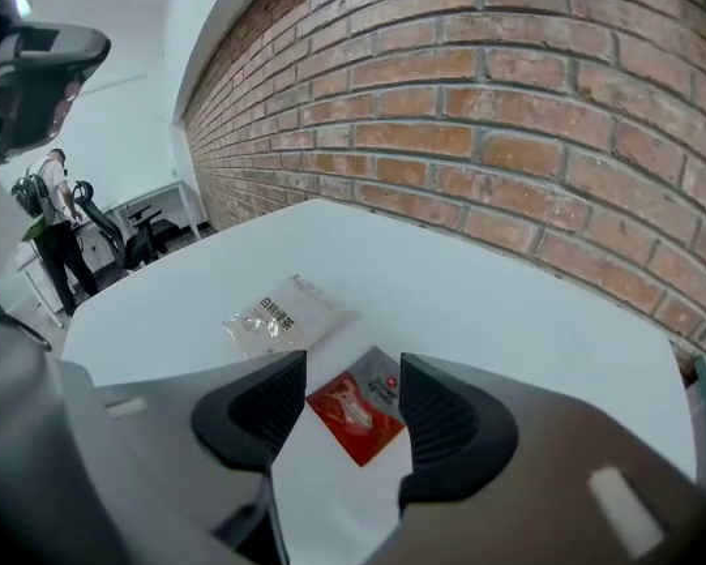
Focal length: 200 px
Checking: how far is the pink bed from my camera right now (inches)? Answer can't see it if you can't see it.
can't see it

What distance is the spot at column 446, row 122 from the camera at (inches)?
8.5 inches

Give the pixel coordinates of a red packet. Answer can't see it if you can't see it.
column 360, row 415

